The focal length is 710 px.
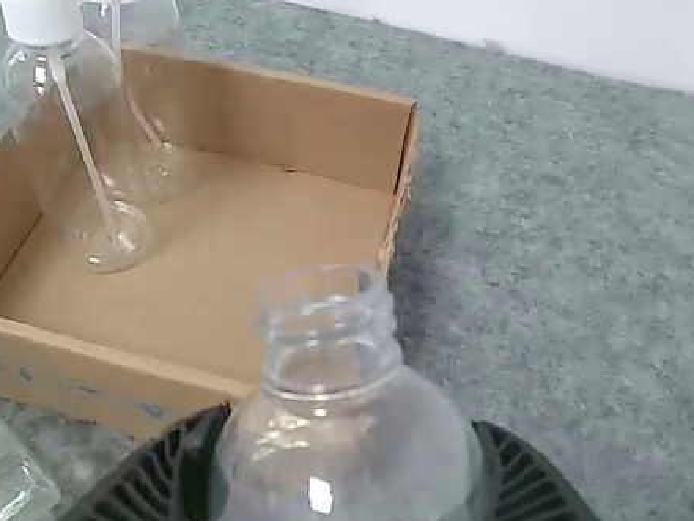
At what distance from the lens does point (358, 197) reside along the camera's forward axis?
0.34 meters

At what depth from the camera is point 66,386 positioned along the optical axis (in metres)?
0.24

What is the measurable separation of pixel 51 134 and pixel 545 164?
243 mm

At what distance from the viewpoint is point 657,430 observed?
0.28 meters

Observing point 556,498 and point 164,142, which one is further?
point 164,142

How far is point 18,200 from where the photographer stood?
0.966ft

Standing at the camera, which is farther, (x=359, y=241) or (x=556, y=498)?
(x=359, y=241)

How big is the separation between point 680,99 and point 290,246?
259 mm

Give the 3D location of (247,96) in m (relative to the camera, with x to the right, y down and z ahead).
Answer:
(-0.045, -0.074, 0.325)

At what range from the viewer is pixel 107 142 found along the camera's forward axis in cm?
26.4

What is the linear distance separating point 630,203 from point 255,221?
0.19 m

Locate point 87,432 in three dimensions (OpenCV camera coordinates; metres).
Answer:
(-0.095, 0.063, 0.256)

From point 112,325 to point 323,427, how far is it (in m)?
0.20

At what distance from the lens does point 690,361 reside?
1.007 ft

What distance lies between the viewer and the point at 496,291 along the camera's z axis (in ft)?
1.05

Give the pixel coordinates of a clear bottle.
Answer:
(318,369)

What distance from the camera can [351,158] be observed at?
0.34 m

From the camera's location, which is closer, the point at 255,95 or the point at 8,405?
the point at 8,405
